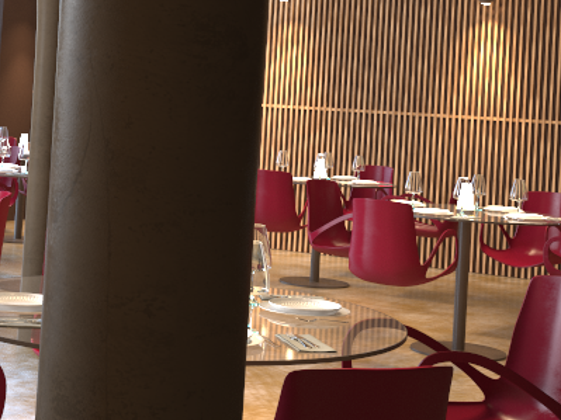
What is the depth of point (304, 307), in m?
4.52
